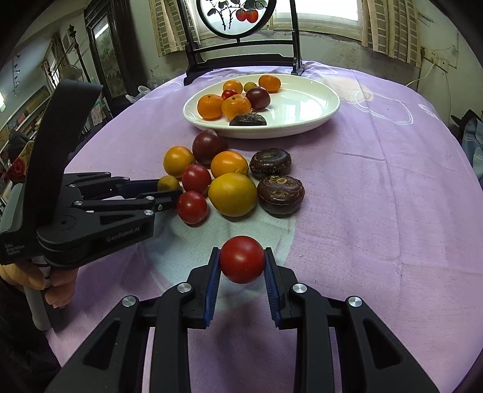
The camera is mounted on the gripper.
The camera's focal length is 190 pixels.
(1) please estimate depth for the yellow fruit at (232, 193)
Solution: 14.6 cm.
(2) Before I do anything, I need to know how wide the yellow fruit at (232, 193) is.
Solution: 3.7 cm.
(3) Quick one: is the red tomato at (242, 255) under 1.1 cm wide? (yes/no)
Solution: No.
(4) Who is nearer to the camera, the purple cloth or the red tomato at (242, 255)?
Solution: The red tomato.
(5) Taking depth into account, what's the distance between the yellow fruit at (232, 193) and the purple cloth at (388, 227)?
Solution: 14.8 cm.
